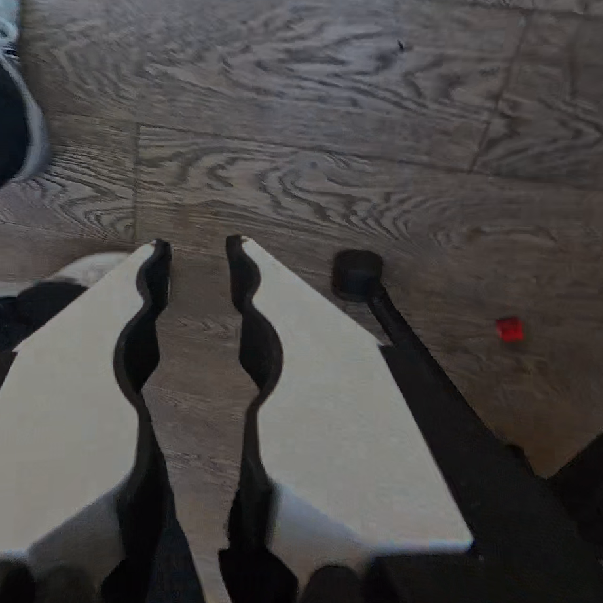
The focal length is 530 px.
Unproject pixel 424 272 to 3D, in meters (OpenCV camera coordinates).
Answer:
(0.148, -0.038, 0.724)

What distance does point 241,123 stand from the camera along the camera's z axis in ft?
2.017

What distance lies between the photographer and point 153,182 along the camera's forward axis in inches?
25.65

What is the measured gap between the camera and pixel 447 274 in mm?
723

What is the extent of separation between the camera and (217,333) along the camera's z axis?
0.782 meters

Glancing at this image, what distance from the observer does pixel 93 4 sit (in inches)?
21.30

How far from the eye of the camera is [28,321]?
519 mm

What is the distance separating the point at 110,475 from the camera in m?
0.069

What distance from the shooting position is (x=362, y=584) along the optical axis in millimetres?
67

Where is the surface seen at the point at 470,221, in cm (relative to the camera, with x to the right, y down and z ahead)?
(19.2, -9.7, 68.4)

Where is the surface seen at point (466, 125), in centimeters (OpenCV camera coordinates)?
(17.1, -19.5, 62.2)

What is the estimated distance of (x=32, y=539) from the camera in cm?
6.0
